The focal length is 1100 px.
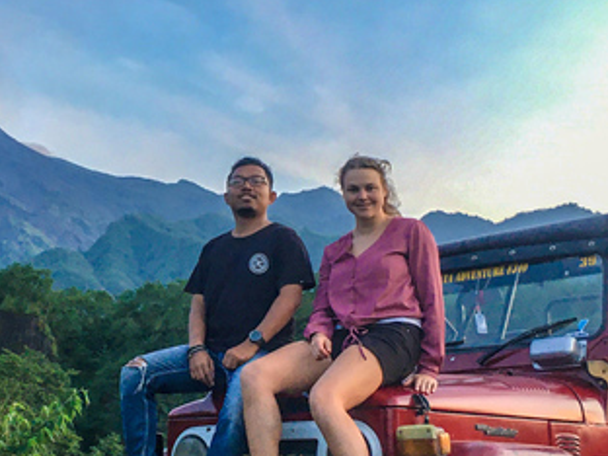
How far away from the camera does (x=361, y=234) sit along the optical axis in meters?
4.98

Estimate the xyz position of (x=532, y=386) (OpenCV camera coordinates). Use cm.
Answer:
(100, 70, 496)

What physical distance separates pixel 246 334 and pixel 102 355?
48.3 meters

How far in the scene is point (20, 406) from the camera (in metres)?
6.96

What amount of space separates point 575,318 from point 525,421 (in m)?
0.96

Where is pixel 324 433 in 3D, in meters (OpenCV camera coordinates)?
(0.08, 0.78, 4.15)

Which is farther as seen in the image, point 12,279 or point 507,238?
point 12,279

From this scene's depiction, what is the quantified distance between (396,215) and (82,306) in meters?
54.4

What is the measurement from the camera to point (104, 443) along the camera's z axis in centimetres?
2872

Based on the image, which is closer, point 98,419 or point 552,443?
point 552,443

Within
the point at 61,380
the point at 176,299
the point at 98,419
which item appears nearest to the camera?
the point at 61,380

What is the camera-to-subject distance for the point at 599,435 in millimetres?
5077

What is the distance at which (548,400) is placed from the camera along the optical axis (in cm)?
489

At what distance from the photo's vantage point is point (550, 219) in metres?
6.13

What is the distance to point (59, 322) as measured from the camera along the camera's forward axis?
55.0 metres

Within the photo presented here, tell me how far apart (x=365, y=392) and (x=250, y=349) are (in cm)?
73

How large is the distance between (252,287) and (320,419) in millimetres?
1179

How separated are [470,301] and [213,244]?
1.43 meters

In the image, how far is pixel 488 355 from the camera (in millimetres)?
5487

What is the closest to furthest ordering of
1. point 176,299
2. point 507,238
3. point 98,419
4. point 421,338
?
point 421,338, point 507,238, point 98,419, point 176,299

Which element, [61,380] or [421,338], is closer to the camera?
[421,338]

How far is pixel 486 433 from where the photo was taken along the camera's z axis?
4.52 meters

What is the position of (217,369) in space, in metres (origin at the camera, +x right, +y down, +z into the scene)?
(-0.39, 0.64, 4.98)
